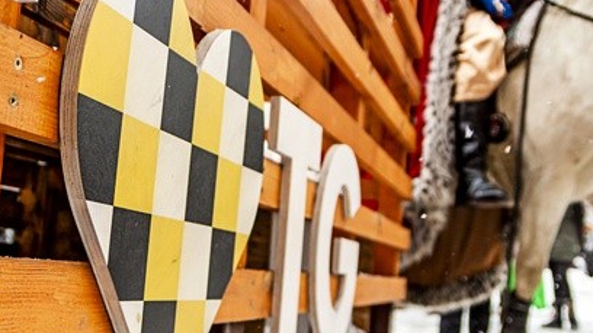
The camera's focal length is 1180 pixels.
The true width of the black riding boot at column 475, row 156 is 12 centimetres.
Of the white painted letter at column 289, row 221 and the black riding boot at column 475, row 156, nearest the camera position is the white painted letter.
